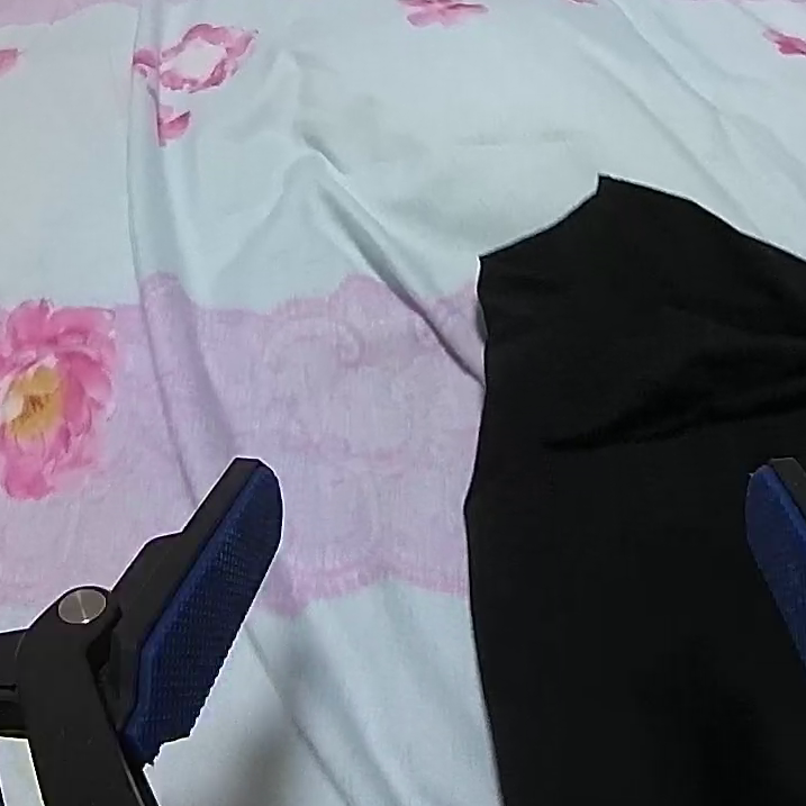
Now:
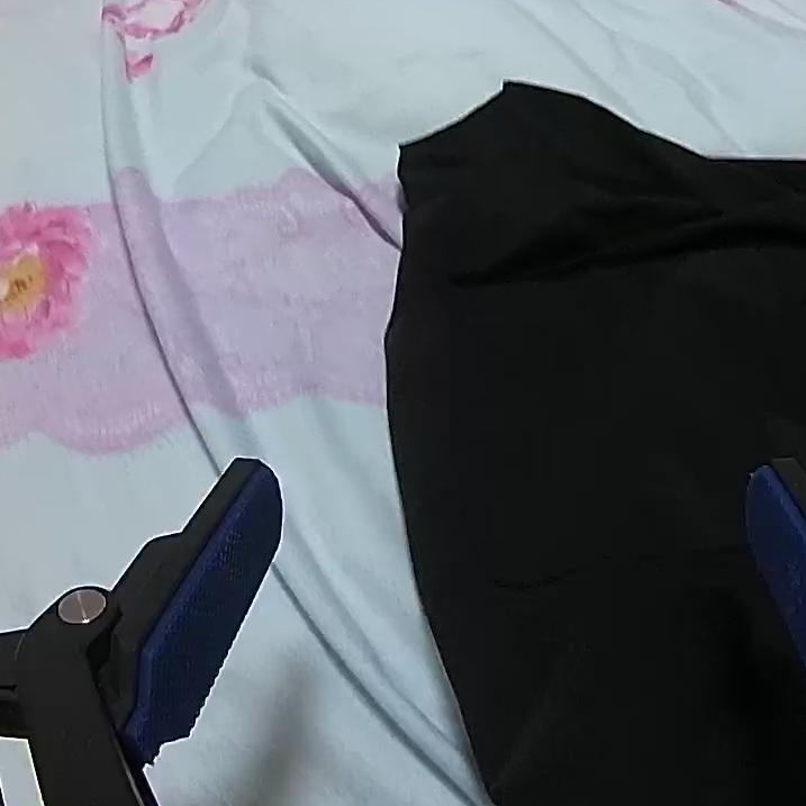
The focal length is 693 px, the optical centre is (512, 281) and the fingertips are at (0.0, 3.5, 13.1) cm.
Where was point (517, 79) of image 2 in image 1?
[614, 173]
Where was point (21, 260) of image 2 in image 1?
[37, 372]
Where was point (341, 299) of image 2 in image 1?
[412, 449]
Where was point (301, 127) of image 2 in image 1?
[361, 220]
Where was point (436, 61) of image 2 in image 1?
[518, 141]
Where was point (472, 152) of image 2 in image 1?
[567, 275]
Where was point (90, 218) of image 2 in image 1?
[114, 326]
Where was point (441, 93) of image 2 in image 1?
[525, 185]
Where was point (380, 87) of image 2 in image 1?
[454, 171]
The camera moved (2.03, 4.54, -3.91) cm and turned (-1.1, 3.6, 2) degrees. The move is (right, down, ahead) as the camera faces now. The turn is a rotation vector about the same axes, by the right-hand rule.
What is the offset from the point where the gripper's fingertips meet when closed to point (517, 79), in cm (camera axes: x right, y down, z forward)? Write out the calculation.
Match in image 1: (614, 173)
Lens distortion: small
Corrected for the turn = (614, 173) rotated by (1.1, -3.6, -2) degrees = (566, 157)
Parallax in y = 157 - 79 = 78 px
Pixels from centre = 157 - 281 = -124 px
Depth = (focal length * move down - pixels from centre * move ahead) / parallax = (693 * 4.54 - (-124) * (-3.91)) / 78 = (3146.22 - 484.84) / 78 = 2661.38 / 78 = 34.1 cm
Right of the camera ~ 0.2 cm
Down from the camera ~ -10.2 cm
Offset = (right, down, depth) - fingertips = (0.2, -10.2, 34.1) - (0.0, 3.5, 13.1) = (0.2, -13.7, 21.0) cm
Between the fingers? no
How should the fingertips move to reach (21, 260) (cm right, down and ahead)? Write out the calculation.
Match in image 1: (37, 372)
Lens distortion: too large to triangulate
Depth by eye ~ 24.0 cm
Right of the camera ~ -20.8 cm
Down from the camera ~ -0.9 cm
Offset = (right, down, depth) - fingertips = (-20.8, -0.9, 24.0) - (0.0, 3.5, 13.1) = (-20.8, -4.4, 10.9) cm
Between the fingers? no
